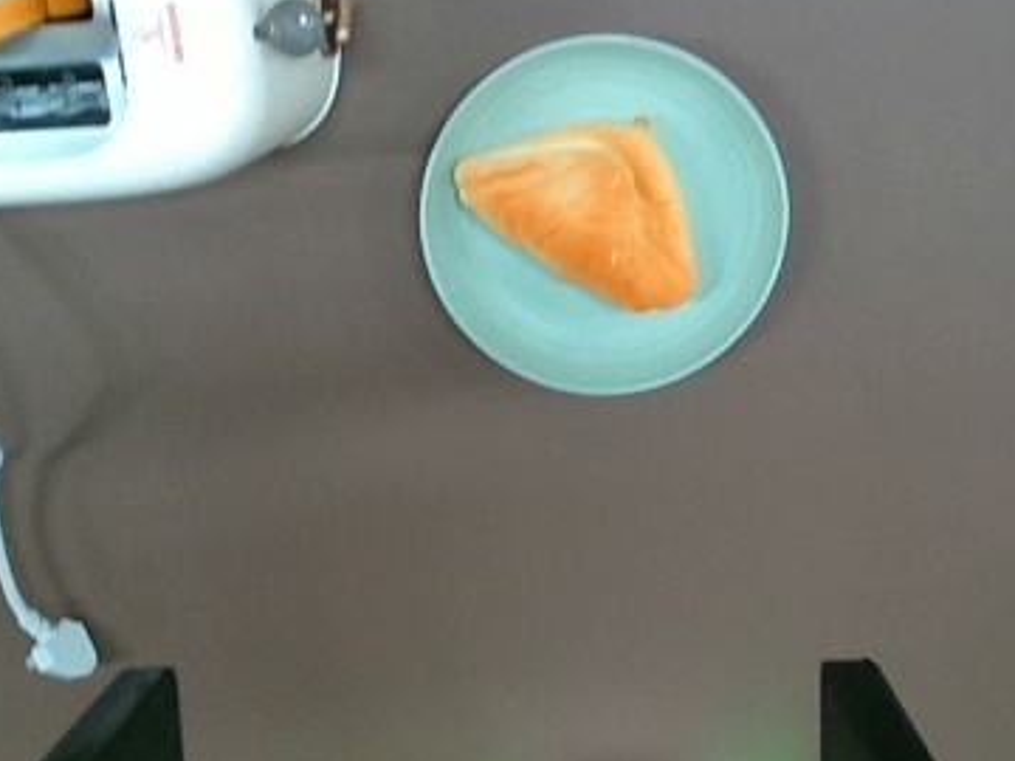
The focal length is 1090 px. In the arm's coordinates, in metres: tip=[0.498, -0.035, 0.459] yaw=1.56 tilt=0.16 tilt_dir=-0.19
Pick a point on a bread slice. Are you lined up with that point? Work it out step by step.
Bread slice: pixel (582, 195)
Going straight down, the gripper lands at: (584, 154)
Error right in the picture ~ -0.002 m
Error up in the picture ~ -0.020 m
Picture right, in the arm's axes = (cos(yaw), sin(yaw)) = (cos(1.56), sin(1.56)) = (0.011, 1.000)
Picture up, in the arm's axes = (-sin(yaw), cos(yaw)) = (-1.000, 0.011)
Move = error right * picture right + error up * picture up = -0.002 * (0.011, 1.000) + (-0.020) * (-1.000, 0.011) = (0.020, -0.002) m
Target = tip + move = (0.498, -0.035) + (0.020, -0.002) = (0.518, -0.037) m
Distance to move = sqrt(0.020**2 + (-0.002)**2) = 0.02010 m
Lined up (within 0.02 m)? 0.02010 >= 0.02, so no
